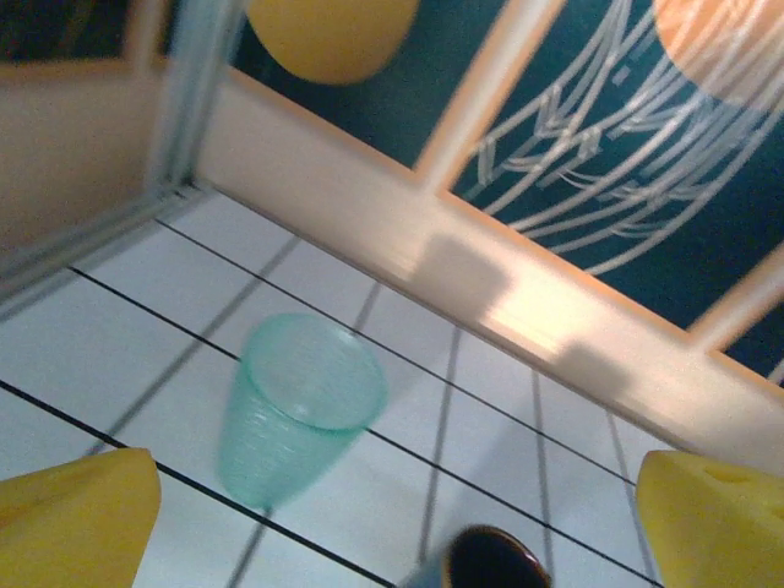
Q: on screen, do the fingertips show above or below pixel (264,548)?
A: The fingertips appear above pixel (264,548) in the photo.
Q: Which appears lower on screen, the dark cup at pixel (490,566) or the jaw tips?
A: In the image, the dark cup at pixel (490,566) appears lower than the jaw tips.
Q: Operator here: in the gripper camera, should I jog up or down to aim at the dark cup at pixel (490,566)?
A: Needs to go down.
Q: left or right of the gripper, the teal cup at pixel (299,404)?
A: Left, I think.
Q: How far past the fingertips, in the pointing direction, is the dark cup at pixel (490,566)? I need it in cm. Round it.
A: About 9 centimetres along the axis.
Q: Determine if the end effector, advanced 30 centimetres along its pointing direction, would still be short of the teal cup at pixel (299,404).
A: no
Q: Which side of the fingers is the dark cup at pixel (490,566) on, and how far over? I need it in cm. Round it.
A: From here, 5 centimetres to the right.
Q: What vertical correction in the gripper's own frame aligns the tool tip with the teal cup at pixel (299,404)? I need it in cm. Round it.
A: Move the gripper 11 centimetres down.
